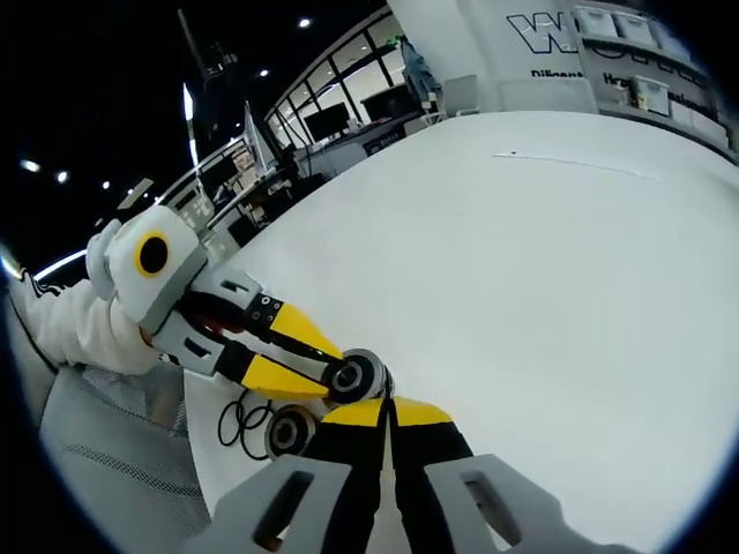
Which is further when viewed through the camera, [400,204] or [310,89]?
[310,89]

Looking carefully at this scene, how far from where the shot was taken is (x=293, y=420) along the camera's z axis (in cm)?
11.9

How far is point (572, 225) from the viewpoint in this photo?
0.528 feet

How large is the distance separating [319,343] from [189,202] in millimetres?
5807

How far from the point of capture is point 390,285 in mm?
203

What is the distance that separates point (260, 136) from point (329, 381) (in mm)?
820

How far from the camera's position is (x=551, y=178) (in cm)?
22.6

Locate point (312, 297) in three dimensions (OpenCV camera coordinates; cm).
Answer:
(-6.9, 1.3, 24.0)

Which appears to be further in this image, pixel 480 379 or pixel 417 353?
pixel 417 353

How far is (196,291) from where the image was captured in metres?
0.14

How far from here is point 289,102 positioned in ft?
12.73

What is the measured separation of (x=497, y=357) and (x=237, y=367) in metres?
0.15

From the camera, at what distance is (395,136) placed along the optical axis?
1978mm

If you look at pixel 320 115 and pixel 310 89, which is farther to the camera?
pixel 310 89

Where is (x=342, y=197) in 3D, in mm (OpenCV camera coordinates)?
(-76, -170, 457)

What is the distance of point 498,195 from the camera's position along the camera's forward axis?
0.24 m

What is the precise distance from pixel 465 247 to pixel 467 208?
0.234 ft
